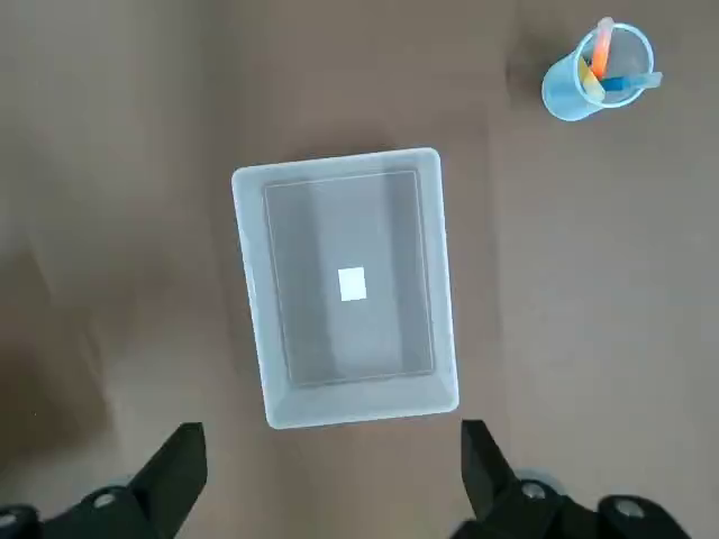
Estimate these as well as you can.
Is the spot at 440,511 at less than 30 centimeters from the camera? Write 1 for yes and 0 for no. 0
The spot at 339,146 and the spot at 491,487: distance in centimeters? 53.6 centimeters
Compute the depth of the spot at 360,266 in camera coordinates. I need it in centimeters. 61.4 centimeters
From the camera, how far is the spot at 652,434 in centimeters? 64.5 centimeters
